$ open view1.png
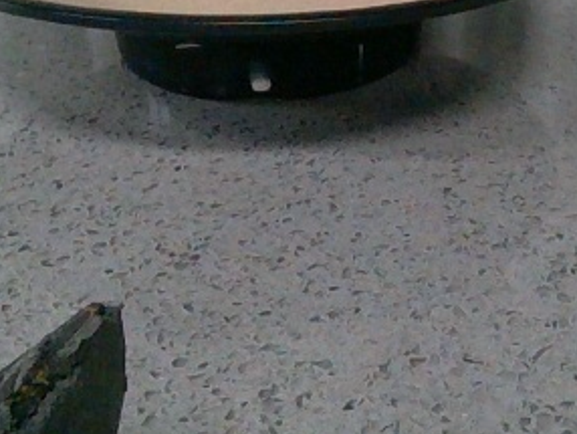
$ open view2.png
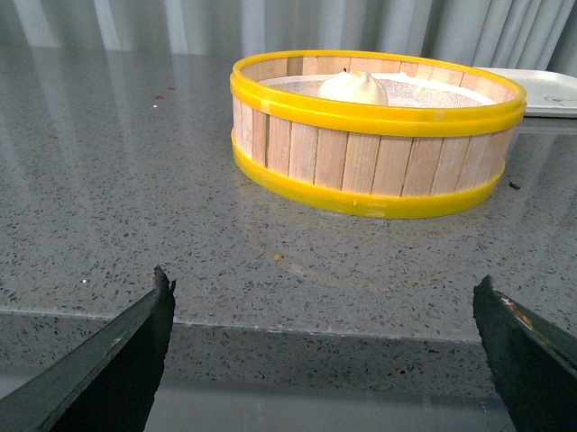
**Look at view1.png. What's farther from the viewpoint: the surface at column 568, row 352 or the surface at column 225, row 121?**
The surface at column 225, row 121.

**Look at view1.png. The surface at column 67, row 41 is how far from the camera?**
Approximately 30.7 cm.

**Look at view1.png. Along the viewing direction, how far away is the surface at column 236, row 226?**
Depth: 20.4 cm.

